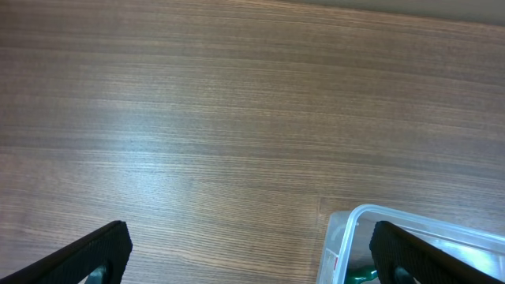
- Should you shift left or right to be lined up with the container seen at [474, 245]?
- Right, judging by the image.
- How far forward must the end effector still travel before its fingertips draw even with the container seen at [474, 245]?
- The container seen at [474, 245]: 15.4 cm.
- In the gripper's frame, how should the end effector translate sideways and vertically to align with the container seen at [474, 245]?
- The gripper should go 27.2 cm right and 17.8 cm down.
